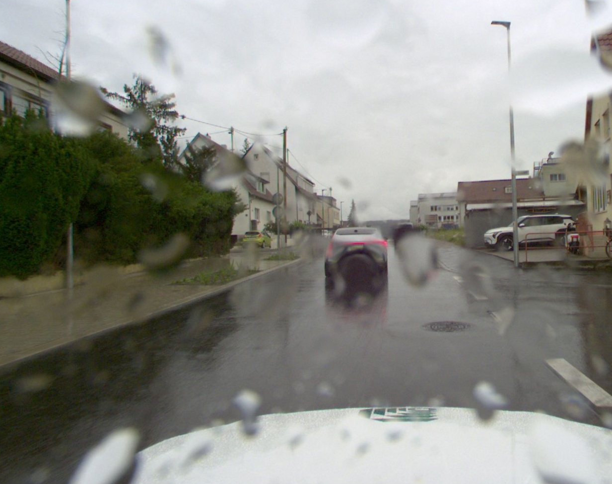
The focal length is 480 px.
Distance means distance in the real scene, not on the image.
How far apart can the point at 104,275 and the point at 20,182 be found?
14.5 ft

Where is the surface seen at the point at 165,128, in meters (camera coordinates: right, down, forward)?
(-7.45, -6.25, 28.38)

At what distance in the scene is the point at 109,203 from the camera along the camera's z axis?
15.1 meters

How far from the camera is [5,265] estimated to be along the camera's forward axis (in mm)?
12593

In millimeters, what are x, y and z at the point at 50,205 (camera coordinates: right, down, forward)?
(-5993, -908, 12973)

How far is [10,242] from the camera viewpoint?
12495 millimetres

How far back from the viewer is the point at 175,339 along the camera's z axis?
1867 centimetres

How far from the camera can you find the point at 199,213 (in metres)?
21.1

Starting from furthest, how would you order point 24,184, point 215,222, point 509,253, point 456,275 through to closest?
point 215,222 > point 509,253 > point 456,275 > point 24,184

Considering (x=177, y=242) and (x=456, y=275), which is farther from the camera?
(x=177, y=242)

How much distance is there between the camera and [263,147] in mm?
62087

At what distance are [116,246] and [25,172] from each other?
13.9 ft

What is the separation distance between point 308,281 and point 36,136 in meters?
7.59

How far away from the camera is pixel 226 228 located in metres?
26.3

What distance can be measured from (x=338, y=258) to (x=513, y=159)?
6495 mm

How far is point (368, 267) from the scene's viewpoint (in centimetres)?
1432

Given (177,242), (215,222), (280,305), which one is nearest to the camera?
(280,305)

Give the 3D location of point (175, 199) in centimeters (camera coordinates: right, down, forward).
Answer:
(-466, -161, 1920)

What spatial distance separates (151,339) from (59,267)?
4.73 metres

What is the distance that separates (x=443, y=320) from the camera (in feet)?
24.3

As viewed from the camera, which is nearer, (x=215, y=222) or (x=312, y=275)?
(x=312, y=275)

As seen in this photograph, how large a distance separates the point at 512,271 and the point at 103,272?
1241 cm

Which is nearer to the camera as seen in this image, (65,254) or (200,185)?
(65,254)
